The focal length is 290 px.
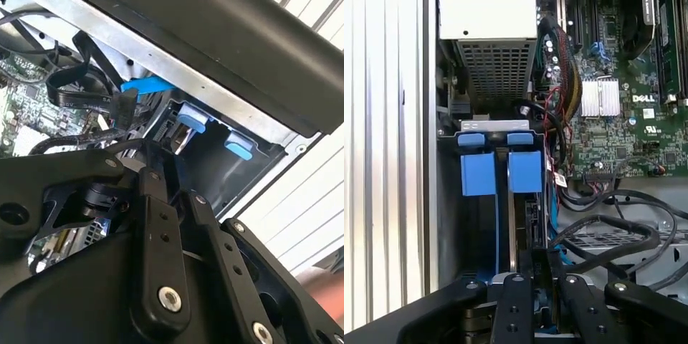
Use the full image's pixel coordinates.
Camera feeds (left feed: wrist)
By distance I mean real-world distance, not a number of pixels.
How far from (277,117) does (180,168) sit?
0.175 ft

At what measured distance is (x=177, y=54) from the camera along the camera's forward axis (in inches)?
4.88

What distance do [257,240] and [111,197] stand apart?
0.204 ft

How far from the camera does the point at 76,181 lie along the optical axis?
0.093 meters

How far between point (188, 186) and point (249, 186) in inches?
2.03

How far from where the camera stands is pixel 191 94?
0.134 meters

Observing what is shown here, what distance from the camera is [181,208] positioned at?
0.410 feet

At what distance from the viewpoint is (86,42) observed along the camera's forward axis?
0.168 meters

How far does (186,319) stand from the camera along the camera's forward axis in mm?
64

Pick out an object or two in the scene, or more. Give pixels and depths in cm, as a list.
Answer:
- black connector (119, 107): 11.2 cm

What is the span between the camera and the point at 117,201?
0.367 feet

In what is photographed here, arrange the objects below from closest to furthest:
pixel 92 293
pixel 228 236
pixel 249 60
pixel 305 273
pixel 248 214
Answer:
pixel 92 293 → pixel 228 236 → pixel 249 60 → pixel 248 214 → pixel 305 273

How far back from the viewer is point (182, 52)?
0.404ft

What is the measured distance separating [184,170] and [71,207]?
65 mm

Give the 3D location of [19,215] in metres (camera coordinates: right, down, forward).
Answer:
(-0.039, 0.011, 0.070)

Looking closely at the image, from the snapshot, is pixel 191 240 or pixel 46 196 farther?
pixel 191 240

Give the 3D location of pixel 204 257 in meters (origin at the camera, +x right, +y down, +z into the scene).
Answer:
(0.011, 0.028, 0.095)

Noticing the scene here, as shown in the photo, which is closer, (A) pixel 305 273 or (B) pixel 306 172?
(B) pixel 306 172
